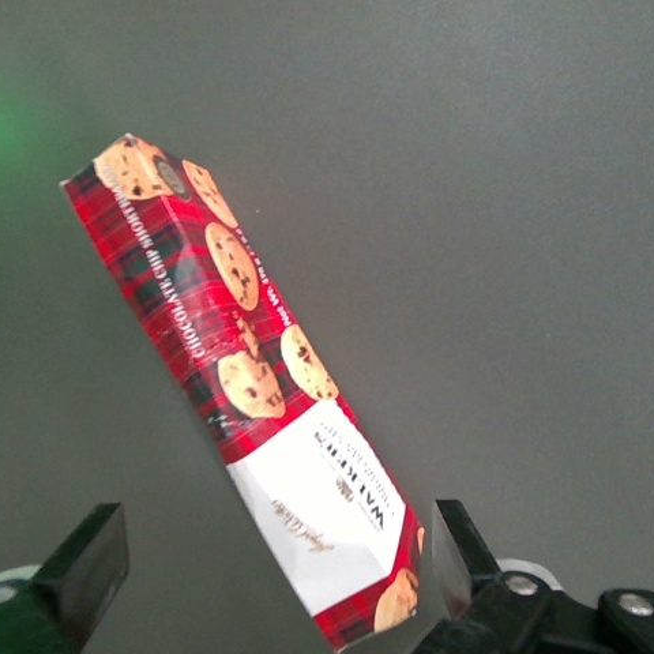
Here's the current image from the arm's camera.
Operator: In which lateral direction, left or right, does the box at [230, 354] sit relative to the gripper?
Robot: Left.
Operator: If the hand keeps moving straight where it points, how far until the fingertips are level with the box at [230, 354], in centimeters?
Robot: 6 cm.
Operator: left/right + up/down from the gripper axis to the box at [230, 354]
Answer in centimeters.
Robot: 2 cm left and 3 cm up.
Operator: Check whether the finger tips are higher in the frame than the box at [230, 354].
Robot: No.
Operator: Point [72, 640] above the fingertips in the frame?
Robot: No.
